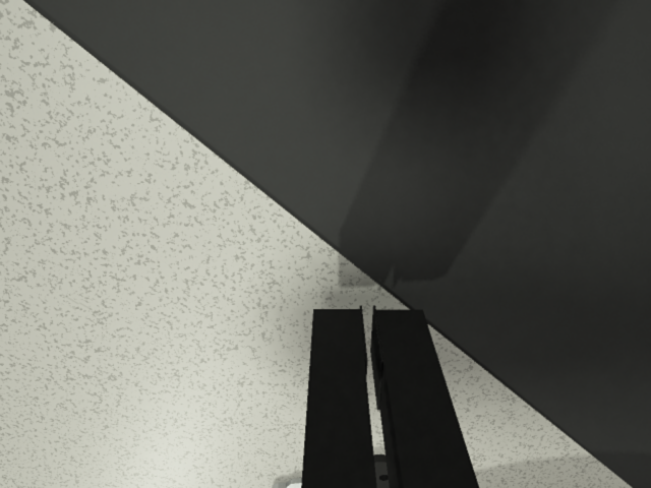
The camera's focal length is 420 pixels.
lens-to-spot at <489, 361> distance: 5in
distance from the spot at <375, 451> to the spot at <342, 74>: 5in
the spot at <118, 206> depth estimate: 4in
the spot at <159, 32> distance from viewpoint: 3in
